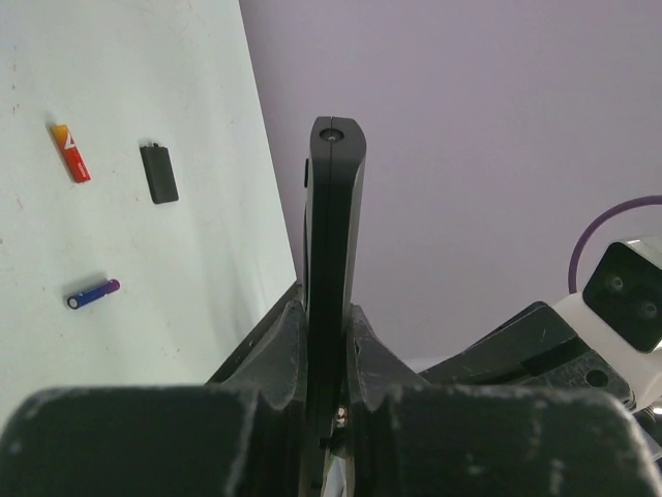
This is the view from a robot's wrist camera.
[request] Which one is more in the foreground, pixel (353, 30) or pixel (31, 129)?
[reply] pixel (31, 129)
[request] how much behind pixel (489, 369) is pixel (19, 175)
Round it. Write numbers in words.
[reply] eight centimetres
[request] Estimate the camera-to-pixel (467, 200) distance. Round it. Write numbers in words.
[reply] seventy-three centimetres
